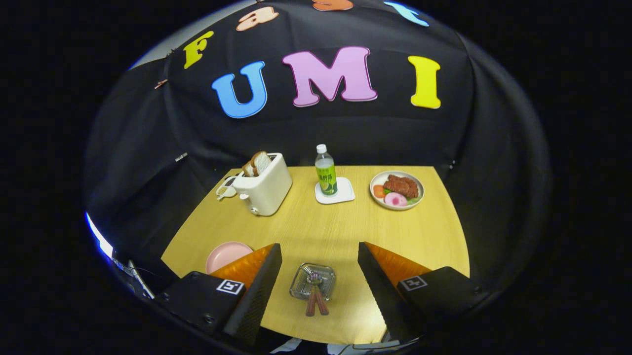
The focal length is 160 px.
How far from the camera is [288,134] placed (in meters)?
0.72

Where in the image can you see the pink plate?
(227,255)

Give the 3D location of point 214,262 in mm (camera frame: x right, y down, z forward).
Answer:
(-346, 294, 387)

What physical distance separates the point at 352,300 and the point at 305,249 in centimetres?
20.9

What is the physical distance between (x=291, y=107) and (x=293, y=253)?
2.096ft

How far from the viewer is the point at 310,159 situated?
2.650 feet

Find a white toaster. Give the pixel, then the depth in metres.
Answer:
(263, 186), 0.482 metres

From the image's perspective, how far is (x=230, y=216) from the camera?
22.75 inches

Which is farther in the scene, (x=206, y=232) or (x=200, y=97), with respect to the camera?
(x=200, y=97)

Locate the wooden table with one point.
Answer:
[326,231]

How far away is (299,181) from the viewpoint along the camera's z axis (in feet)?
2.30

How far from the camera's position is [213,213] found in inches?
23.81

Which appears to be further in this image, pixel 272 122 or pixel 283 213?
pixel 272 122

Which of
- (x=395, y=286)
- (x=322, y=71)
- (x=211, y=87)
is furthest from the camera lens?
(x=211, y=87)

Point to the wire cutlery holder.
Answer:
(312,280)

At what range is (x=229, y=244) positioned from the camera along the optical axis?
43.2 cm

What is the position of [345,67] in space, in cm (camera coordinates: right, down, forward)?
(9.7, -50.4, 45.1)

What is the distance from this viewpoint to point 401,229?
399 mm

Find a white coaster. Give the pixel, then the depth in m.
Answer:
(335, 191), 0.567 m

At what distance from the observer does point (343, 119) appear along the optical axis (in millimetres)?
628

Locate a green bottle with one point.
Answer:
(326, 172)

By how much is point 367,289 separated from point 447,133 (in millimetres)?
799

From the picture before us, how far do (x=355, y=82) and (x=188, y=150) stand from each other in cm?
113.5
